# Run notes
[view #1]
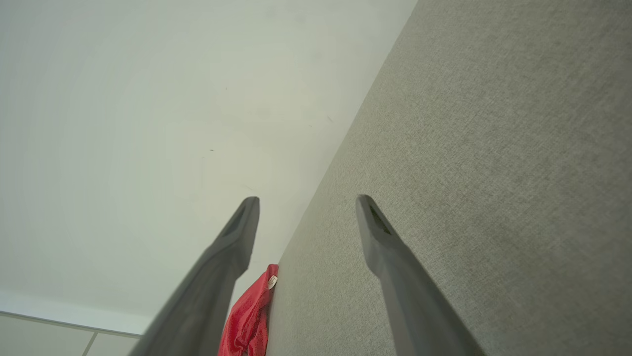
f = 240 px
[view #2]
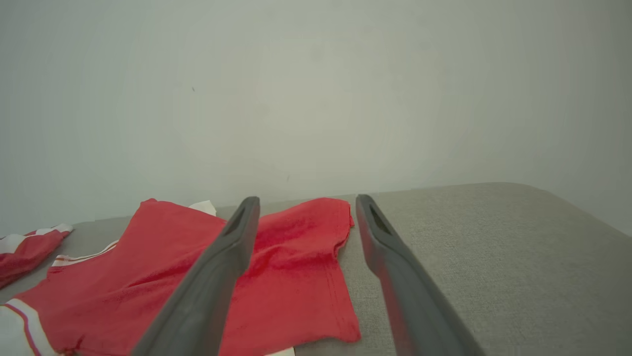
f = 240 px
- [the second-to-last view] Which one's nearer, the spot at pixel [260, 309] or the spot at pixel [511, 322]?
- Weighing the spot at pixel [260, 309] against the spot at pixel [511, 322] for camera distance, the nearer is the spot at pixel [511, 322].
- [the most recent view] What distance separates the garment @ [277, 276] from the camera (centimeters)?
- The distance from the camera to the garment @ [277, 276] is 27.0 centimeters.
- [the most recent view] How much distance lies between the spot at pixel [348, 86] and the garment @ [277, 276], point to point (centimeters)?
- The real-world distance between the spot at pixel [348, 86] and the garment @ [277, 276] is approximately 44.5 centimeters.
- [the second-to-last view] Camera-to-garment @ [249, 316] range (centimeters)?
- From the lens, the garment @ [249, 316] is about 50.9 centimeters away.
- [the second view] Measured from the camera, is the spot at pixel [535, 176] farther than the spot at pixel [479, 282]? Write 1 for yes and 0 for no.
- 1
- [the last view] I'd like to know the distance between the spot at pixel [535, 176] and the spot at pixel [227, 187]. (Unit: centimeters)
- Straight-line distance, the spot at pixel [535, 176] to the spot at pixel [227, 187]: 78.3 centimeters.
